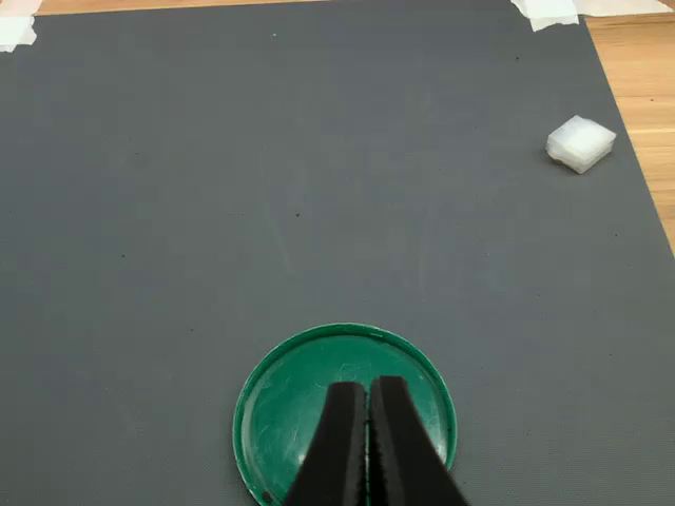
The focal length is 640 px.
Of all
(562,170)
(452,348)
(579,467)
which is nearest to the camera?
(579,467)

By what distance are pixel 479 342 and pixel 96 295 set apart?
0.179 metres

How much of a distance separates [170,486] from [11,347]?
104 millimetres

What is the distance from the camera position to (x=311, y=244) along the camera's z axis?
0.316 m

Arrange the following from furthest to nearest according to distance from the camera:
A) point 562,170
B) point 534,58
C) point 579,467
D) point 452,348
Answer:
point 534,58
point 562,170
point 452,348
point 579,467

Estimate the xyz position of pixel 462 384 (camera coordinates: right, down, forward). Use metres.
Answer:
(0.052, 0.055, 0.269)

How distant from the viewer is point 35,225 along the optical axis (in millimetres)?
333

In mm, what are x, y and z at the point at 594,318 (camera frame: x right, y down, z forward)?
(112, 29, 283)

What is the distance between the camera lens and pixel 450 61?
389 mm

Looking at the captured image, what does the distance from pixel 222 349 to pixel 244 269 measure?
0.142 ft

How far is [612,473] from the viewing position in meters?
0.244

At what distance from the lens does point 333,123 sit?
14.36 inches

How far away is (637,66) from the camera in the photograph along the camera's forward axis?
0.375m

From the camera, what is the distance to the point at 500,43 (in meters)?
0.394

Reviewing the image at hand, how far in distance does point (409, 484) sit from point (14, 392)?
0.705 ft

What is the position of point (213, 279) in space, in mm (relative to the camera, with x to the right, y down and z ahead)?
(-60, 13, 308)

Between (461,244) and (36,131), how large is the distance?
0.824 ft

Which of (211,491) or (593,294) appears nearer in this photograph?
(211,491)

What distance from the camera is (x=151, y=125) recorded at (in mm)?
371

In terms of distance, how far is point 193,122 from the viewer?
371mm

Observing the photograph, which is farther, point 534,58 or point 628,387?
point 534,58

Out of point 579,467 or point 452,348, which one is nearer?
point 579,467

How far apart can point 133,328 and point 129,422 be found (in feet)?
0.147
